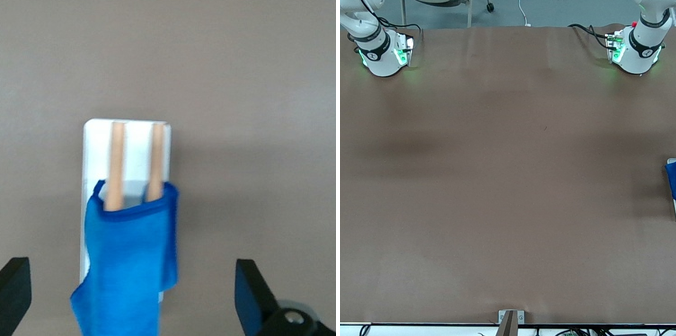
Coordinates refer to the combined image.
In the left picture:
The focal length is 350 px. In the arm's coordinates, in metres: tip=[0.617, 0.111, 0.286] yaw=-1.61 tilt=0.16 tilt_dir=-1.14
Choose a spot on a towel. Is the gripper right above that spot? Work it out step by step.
Towel: pixel (130, 276)
Going straight down, the gripper lands at: (119, 214)
Gap right in the picture ~ 0.008 m
Gap up in the picture ~ -0.062 m
Picture right, in the arm's axes = (cos(yaw), sin(yaw)) = (cos(-1.61), sin(-1.61)) = (-0.039, -0.999)
Picture up, in the arm's axes = (-sin(yaw), cos(yaw)) = (0.999, -0.039)
Move = gap right * picture right + gap up * picture up = 0.008 * (-0.039, -0.999) + (-0.062) * (0.999, -0.039) = (-0.062, -0.006) m
Goal = tip + move = (0.617, 0.111) + (-0.062, -0.006) = (0.555, 0.105) m
Length of the move = sqrt((-0.062)**2 + (-0.006)**2) = 0.062 m
Lined up (within 0.02 m)? 0.062 >= 0.02, so no
